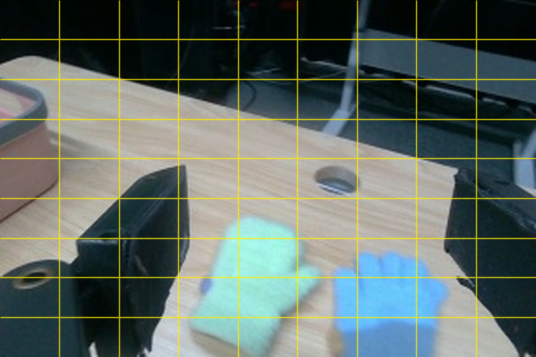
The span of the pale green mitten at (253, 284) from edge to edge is 0.071 meters.
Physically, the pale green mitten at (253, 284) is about 0.103 meters in length.
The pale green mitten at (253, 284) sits 0.293 meters from the camera.
